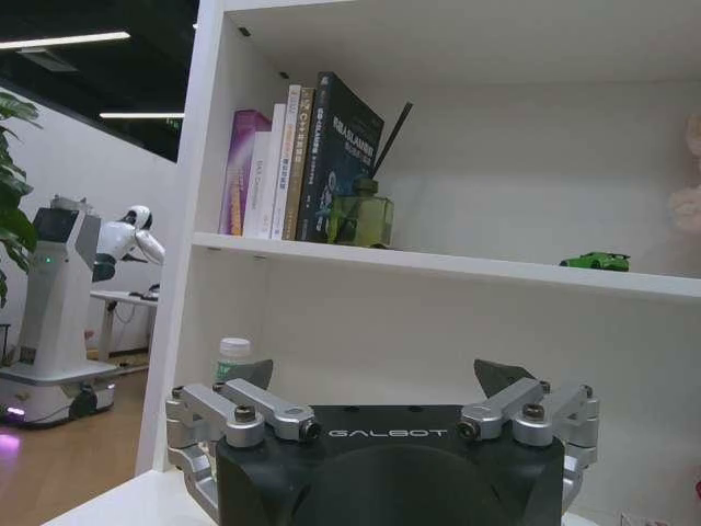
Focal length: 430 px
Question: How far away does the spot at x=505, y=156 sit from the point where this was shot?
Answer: That's 727 mm.

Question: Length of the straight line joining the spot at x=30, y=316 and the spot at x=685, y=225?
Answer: About 3024 mm.

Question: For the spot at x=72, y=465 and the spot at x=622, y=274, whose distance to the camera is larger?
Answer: The spot at x=72, y=465, it's more distant.

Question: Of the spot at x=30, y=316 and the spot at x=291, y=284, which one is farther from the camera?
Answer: The spot at x=30, y=316 is the more distant one.

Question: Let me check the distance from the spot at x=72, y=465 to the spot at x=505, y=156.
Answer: About 2410 mm, straight-line.

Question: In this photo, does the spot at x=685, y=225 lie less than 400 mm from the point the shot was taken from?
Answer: no

